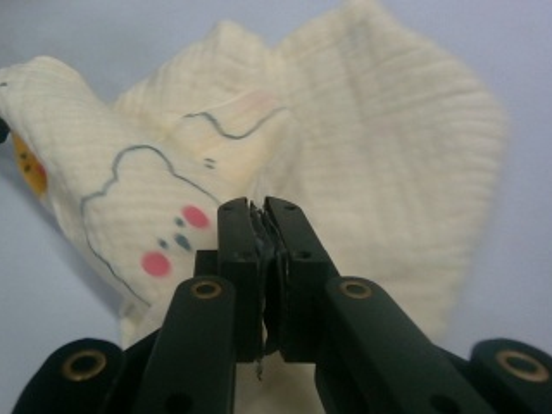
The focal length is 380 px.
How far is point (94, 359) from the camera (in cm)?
5.4
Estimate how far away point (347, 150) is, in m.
0.17
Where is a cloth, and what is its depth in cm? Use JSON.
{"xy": [338, 121], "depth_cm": 17.3}
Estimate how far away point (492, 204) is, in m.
0.16
